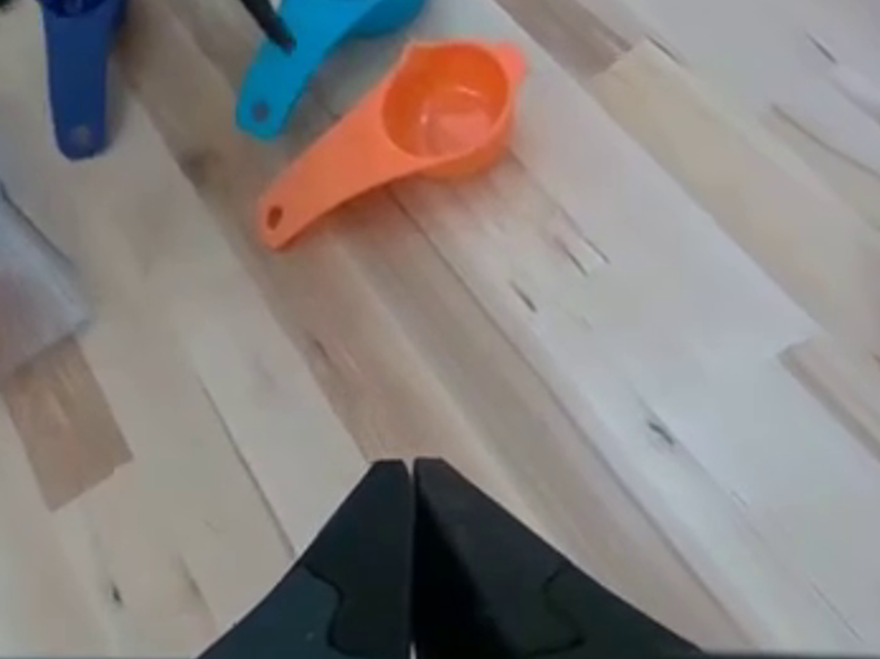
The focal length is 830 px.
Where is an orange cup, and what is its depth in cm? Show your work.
Position in the image: (427, 127)
Endpoints: (286, 168), (523, 77)
Size in pixels = √((523 − 286)² + (168 − 77)²) = 254 px
Actual size ≈ 11.1 cm
Depth = focal length × actual size ÷ size in pixels = 830 × 11.1 ÷ 254 = 36.3 cm
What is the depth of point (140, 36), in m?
0.459
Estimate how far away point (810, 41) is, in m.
0.354
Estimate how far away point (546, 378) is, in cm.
33.5
